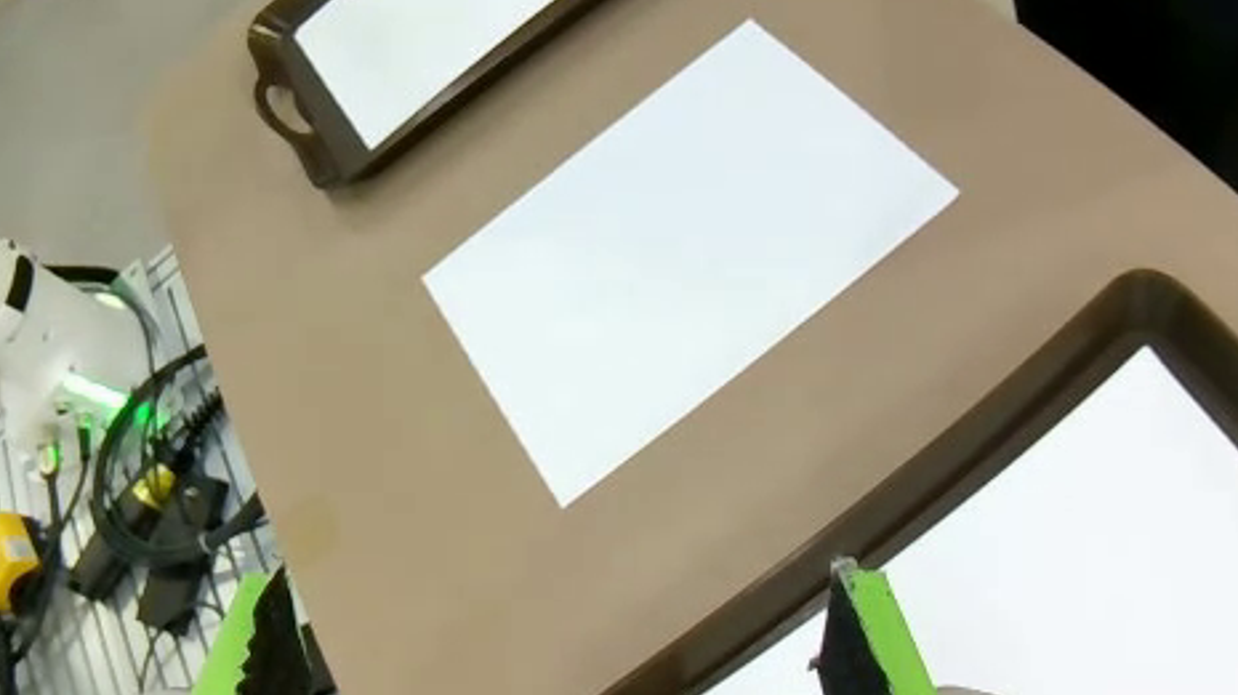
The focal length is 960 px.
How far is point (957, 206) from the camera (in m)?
0.523
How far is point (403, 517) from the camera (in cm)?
58.6
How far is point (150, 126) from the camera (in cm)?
92.0
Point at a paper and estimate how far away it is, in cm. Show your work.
Location: (669, 254)
Edge pixels: (493, 393), (856, 105)
Size in pixels = √((856 − 493)² + (393 − 105)²) = 463 px
Actual size ≈ 29.4 cm
Distance = focal length × actual size / size in pixels = 960 × 29.4 / 463 = 61.0 cm
